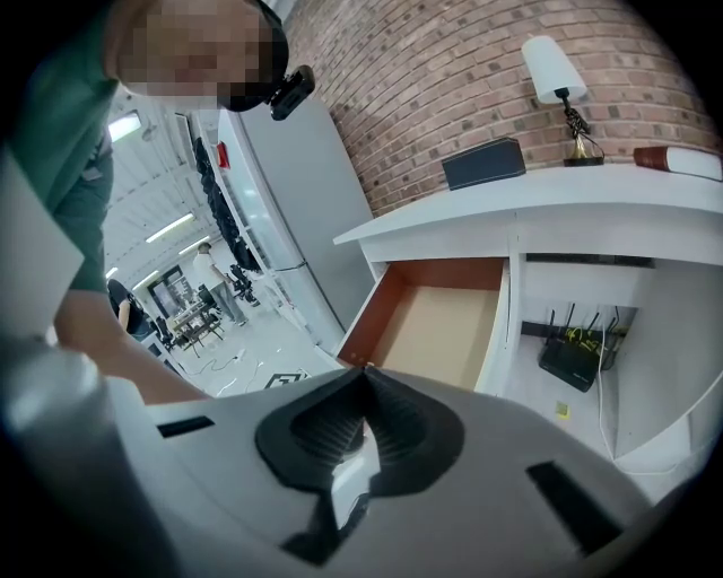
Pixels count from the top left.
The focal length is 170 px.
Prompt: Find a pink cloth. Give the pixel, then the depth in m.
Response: No pink cloth in this image.

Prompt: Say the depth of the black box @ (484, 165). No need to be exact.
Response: ~0.32 m.

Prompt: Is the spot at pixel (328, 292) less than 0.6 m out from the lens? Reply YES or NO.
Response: NO.

